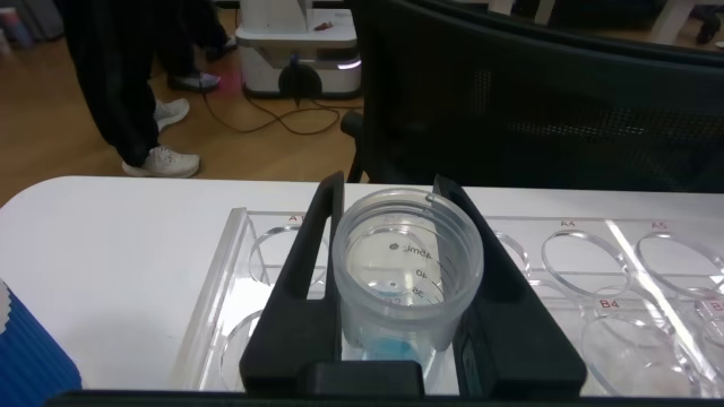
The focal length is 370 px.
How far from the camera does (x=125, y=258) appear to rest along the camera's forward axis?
211 mm

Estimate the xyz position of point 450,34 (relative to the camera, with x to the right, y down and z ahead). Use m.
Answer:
(0.075, -0.133, 0.288)

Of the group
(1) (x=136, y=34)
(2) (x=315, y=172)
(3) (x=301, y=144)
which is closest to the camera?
(1) (x=136, y=34)

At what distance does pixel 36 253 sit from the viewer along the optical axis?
21.4 centimetres

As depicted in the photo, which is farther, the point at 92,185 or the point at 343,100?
the point at 343,100

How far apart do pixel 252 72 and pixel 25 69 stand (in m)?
1.338

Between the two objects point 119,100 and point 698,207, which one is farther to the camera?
point 119,100

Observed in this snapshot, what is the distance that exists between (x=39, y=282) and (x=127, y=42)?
110.9 cm

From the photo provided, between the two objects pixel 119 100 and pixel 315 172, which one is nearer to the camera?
pixel 119 100

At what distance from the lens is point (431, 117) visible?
39.2 centimetres

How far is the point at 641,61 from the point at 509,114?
101 mm

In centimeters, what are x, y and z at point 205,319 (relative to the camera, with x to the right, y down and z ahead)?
(-4.6, 3.6, 11.1)

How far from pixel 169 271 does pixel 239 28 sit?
167.9cm

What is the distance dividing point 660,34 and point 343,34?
116.6 centimetres

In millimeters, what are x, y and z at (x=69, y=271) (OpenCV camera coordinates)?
(-162, 40, 205)

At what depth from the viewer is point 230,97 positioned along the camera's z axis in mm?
1750

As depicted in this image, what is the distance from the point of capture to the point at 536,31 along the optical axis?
10.27 inches

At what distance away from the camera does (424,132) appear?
42.5 cm

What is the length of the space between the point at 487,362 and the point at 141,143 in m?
1.387

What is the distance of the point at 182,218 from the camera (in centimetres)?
23.2

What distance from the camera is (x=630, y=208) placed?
247mm

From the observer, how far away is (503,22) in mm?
272

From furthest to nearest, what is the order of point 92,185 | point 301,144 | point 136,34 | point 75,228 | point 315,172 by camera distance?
point 301,144
point 315,172
point 136,34
point 92,185
point 75,228
